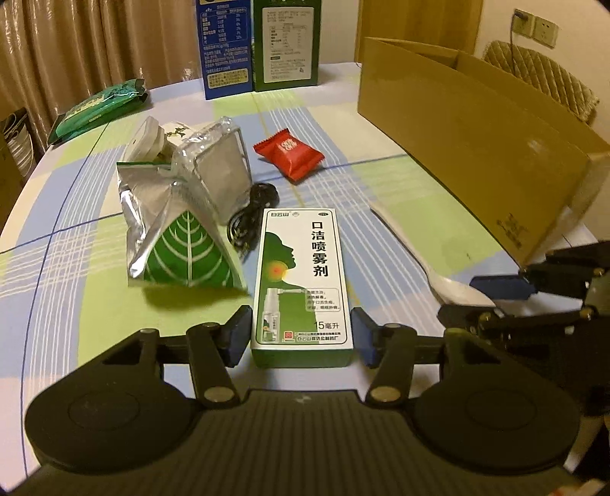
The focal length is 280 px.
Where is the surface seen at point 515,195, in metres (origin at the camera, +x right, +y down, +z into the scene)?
(0.186, -0.042, 0.196)

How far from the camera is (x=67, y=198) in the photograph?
0.265 meters

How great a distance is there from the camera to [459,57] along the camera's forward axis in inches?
14.18

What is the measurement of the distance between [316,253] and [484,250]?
168 millimetres

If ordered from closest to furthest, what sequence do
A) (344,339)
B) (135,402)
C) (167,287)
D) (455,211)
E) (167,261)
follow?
(135,402), (344,339), (167,261), (167,287), (455,211)

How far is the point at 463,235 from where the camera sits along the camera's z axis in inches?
9.35

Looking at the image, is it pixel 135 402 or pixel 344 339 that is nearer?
pixel 135 402

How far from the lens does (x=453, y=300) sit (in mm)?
181

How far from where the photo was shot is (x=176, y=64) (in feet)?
3.493

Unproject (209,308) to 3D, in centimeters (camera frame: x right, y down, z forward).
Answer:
(-6.4, 4.4, 18.6)

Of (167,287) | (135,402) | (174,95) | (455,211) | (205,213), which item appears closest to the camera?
(135,402)

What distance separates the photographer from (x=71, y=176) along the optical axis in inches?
11.69

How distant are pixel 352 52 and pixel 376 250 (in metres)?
0.666

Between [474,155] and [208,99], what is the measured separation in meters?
0.428

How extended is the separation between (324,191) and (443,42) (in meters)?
0.805

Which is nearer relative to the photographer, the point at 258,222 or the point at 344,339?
the point at 344,339

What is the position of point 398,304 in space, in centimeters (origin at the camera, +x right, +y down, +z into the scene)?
(6.7, 4.3, 19.1)

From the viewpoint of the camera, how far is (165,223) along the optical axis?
7.21 inches

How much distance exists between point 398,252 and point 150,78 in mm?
1377

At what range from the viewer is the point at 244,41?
38.2 cm

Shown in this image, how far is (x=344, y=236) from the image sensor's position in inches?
9.26

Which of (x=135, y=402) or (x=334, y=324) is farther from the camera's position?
(x=334, y=324)

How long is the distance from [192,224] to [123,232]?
0.324 ft
